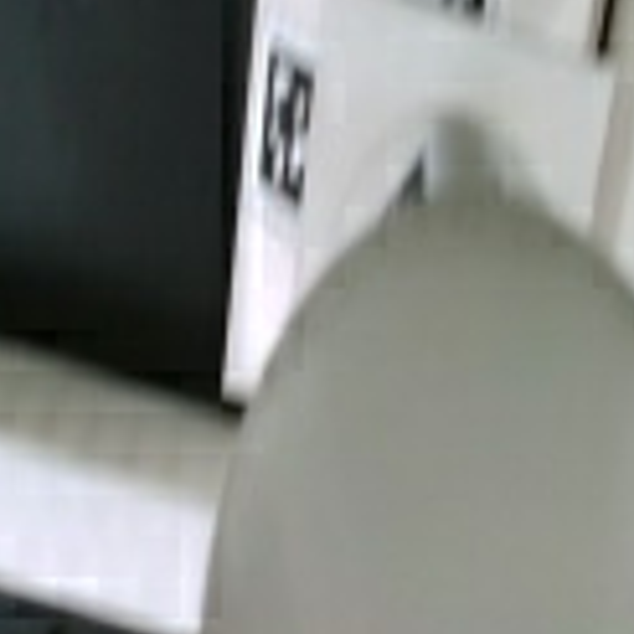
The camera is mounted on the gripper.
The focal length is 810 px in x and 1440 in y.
Q: how far away is the bulb near (481,538) from the camera in this shot
(1) 0.274m
(2) 0.080m
(3) 0.148m
A: 2
Q: Give me the difference in range between the surface at (585,198) and the surface at (461,590), the first being farther.
(1) 0.072m
(2) 0.139m
(3) 0.268m
A: 1
Q: Distance from the bulb near (481,538) to the surface at (461,590)?
A: 0.003m
